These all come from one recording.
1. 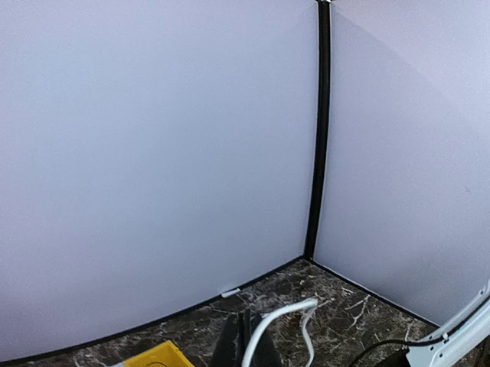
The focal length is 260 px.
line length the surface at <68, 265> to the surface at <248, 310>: 49.0cm
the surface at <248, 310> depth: 69.0cm
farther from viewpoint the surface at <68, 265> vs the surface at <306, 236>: The surface at <306, 236>
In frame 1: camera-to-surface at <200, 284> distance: 72.2cm
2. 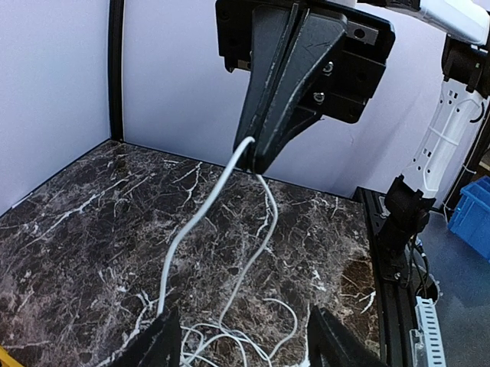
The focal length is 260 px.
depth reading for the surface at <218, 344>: 28.5cm
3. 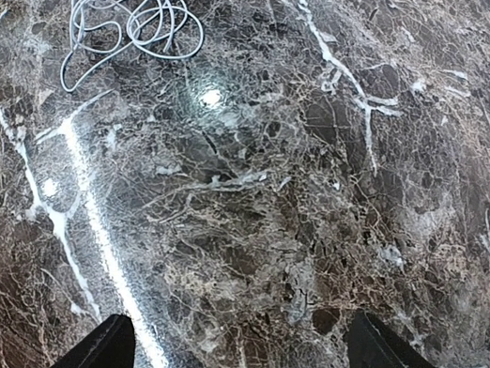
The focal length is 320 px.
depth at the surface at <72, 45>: 22.2cm
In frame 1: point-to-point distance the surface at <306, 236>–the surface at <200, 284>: 46.2cm
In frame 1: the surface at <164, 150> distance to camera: 56.4cm
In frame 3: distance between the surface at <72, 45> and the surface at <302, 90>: 18.8cm
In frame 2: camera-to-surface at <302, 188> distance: 61.2cm
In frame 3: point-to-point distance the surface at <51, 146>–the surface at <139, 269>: 11.1cm
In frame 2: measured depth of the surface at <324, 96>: 14.0cm
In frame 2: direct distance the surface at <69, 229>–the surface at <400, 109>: 75.3cm
